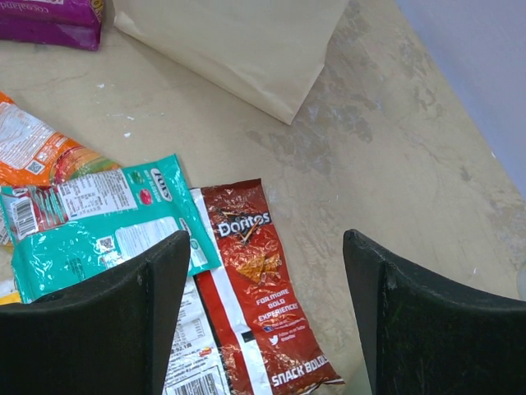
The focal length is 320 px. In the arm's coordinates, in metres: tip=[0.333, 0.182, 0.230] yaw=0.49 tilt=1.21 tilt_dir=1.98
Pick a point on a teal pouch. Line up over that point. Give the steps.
Teal pouch: at (77, 228)
Where the gripper would land: (228, 274)
Gap right in the image ≈ -0.136 m
Gap up in the image ≈ 0.034 m
Image right, in the arm's axes = (cos(yaw), sin(yaw)) = (cos(0.49), sin(0.49)) = (0.882, 0.471)
Image up, in the arm's axes = (-sin(yaw), cos(yaw)) = (-0.471, 0.882)
Move = gap right * image right + gap up * image up = -0.136 * (0.882, 0.471) + 0.034 * (-0.471, 0.882) = (-0.136, -0.034) m
New position = tip + move = (0.333, 0.182) + (-0.136, -0.034) = (0.197, 0.148) m
Length of the move = sqrt((-0.136)^2 + (-0.034)^2) = 0.140 m
Lined up before the move (within 0.02 m)? 0.140 >= 0.02, so no
